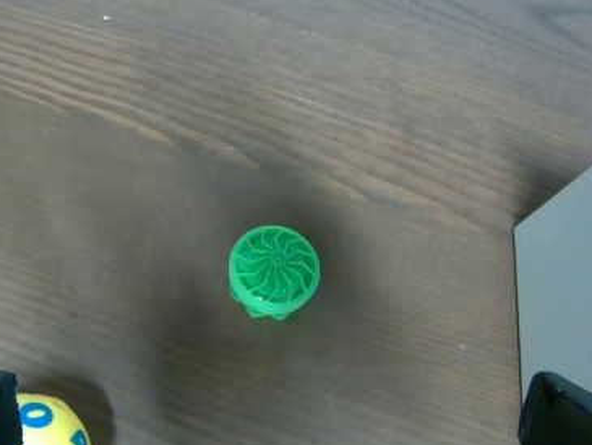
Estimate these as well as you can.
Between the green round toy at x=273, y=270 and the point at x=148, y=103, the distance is six inches.
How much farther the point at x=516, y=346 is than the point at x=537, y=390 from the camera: nine inches.
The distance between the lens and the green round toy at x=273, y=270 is twelve inches.
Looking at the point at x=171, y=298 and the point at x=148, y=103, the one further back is the point at x=148, y=103.
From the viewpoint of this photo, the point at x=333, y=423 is eleven inches away.
